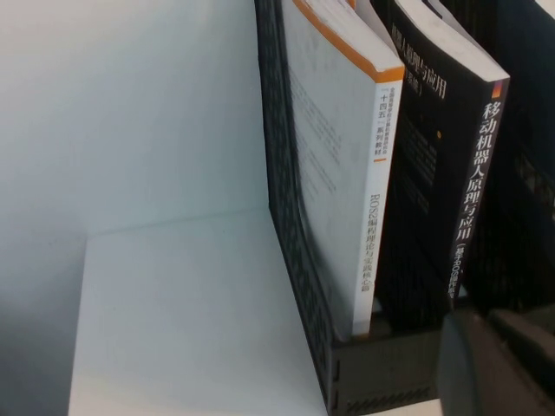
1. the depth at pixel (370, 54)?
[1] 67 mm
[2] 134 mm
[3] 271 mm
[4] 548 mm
3
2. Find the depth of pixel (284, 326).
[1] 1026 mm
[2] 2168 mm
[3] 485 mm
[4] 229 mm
3
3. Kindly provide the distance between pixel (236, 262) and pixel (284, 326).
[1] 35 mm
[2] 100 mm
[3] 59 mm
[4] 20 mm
2
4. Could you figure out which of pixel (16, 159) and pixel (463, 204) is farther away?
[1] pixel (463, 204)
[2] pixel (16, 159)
2
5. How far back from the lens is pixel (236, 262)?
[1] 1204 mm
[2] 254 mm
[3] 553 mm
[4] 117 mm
3
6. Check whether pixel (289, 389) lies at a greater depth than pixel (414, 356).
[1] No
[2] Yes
2
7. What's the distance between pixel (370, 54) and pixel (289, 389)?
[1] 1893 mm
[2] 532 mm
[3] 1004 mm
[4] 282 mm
4
